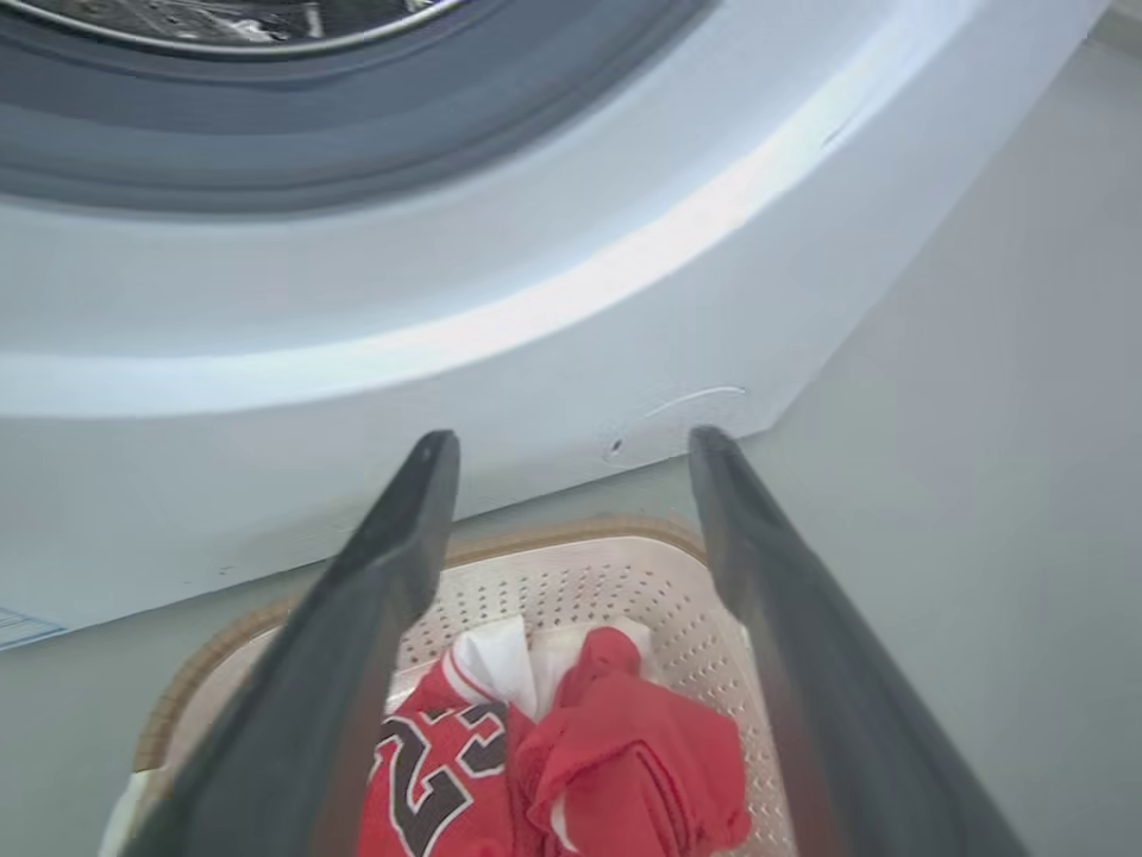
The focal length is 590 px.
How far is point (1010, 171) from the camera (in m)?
0.843
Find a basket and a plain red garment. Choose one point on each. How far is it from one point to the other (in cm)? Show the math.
Basket: at (600, 569), depth ≈ 35.0 cm
Plain red garment: at (632, 751), depth ≈ 28.2 cm
Gap in the image plane ≈ 7.2 cm
Depth gap = 35.0 − 28.2 = 6.8 cm
Distance = √(gap in the image plane² + depth gap²) = √(7.2² + 6.8²) = 9.9 cm
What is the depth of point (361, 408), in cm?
27.6
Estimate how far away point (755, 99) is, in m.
0.222
